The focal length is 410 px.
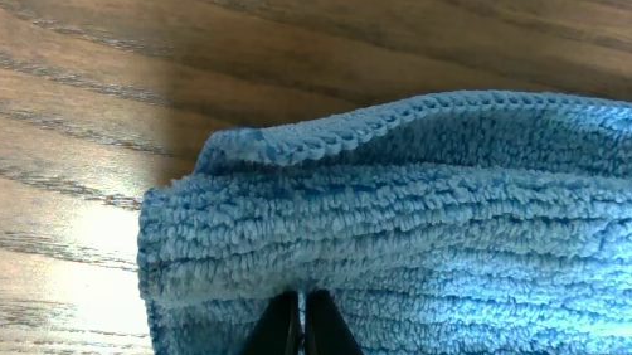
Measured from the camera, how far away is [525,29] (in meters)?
0.087

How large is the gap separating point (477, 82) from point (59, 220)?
0.095m

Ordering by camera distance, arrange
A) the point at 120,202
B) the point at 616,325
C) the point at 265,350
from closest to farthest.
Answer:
1. the point at 265,350
2. the point at 120,202
3. the point at 616,325

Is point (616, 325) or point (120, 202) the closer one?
point (120, 202)

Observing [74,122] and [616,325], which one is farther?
[616,325]

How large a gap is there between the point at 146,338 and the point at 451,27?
0.324 ft

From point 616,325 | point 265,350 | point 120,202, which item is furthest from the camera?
point 616,325

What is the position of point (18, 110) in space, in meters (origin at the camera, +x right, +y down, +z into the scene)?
(-0.060, -0.013, 0.078)

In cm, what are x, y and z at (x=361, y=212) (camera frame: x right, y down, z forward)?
(0.9, 0.7, 8.0)

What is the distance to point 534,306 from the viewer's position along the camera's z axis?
10.1 cm

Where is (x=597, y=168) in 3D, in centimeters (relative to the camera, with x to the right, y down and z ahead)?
(6.4, -0.2, 9.5)

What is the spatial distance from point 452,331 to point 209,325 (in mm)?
57

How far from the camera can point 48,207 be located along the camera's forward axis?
85 millimetres

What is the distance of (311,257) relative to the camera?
80 mm

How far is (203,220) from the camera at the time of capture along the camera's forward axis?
0.242 ft

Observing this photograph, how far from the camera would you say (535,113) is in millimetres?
88

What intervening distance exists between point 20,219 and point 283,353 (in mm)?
64

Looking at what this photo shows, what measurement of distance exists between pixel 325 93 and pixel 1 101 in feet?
0.213

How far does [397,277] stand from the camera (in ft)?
0.300

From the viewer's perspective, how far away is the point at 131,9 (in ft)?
0.249

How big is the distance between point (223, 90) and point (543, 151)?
7.0cm

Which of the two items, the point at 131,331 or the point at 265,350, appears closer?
the point at 265,350

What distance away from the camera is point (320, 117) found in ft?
0.285
